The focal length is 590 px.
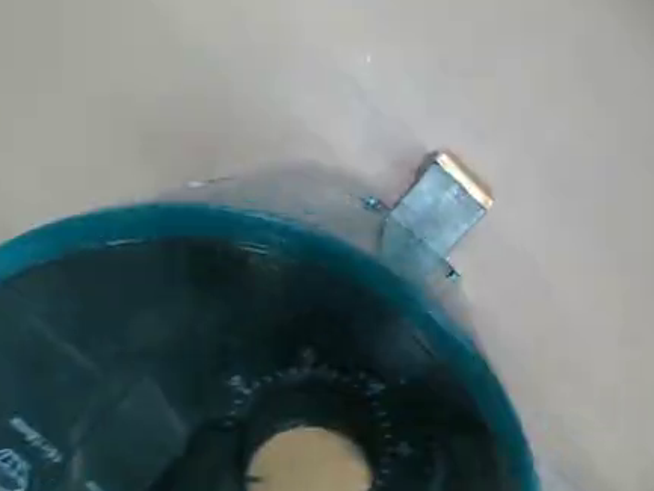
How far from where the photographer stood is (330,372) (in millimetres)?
159

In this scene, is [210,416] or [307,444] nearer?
[307,444]

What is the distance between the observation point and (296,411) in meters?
0.146

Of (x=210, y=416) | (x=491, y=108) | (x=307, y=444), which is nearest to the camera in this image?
(x=307, y=444)

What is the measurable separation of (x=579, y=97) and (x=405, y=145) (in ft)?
0.408

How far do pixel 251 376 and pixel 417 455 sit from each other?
5.1 cm

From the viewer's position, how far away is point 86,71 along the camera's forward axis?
42.0 cm

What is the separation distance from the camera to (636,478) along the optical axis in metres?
0.420

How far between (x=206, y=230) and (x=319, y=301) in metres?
0.035

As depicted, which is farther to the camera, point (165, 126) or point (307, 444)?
point (165, 126)

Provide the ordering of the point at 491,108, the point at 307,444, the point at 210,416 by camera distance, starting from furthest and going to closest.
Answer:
1. the point at 491,108
2. the point at 210,416
3. the point at 307,444

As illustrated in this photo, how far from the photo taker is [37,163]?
43.1cm

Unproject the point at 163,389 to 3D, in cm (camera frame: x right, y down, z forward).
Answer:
(-4.5, 4.0, 16.4)

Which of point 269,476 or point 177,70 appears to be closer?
point 269,476

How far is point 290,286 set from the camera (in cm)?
15.8

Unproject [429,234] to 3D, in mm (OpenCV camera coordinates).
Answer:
(50, -5, 278)

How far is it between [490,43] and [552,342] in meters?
0.217

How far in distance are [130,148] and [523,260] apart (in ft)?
0.946

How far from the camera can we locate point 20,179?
17.07 inches

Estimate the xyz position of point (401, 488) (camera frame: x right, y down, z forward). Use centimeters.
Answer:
(2.1, 6.9, 16.2)

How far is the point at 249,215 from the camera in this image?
15.9 centimetres

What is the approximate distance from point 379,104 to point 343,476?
307 mm

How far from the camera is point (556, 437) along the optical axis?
422 millimetres
